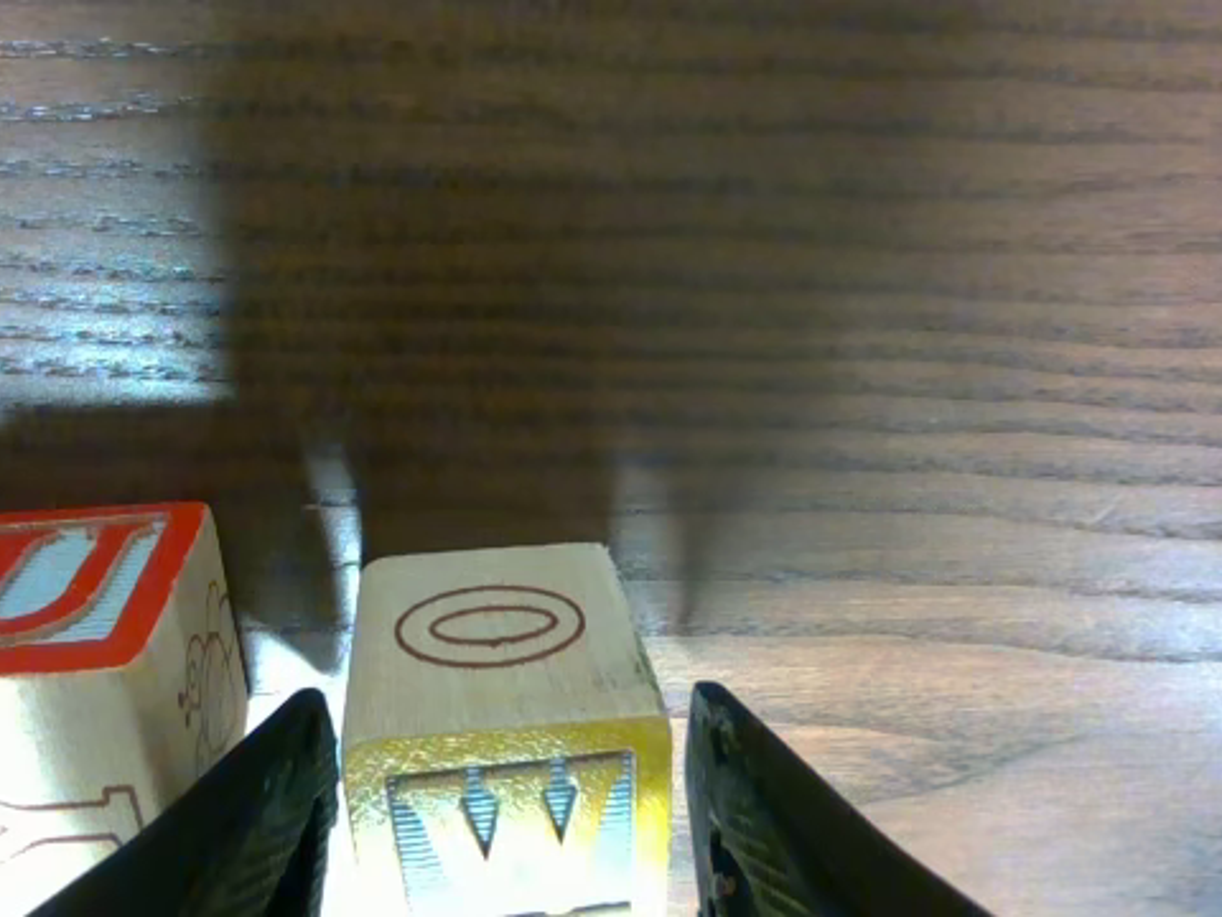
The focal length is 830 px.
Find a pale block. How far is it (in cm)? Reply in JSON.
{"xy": [507, 717], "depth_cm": 7.5}
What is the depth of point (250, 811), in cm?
6.8
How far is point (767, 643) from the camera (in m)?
0.11
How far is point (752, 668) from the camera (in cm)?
11.0
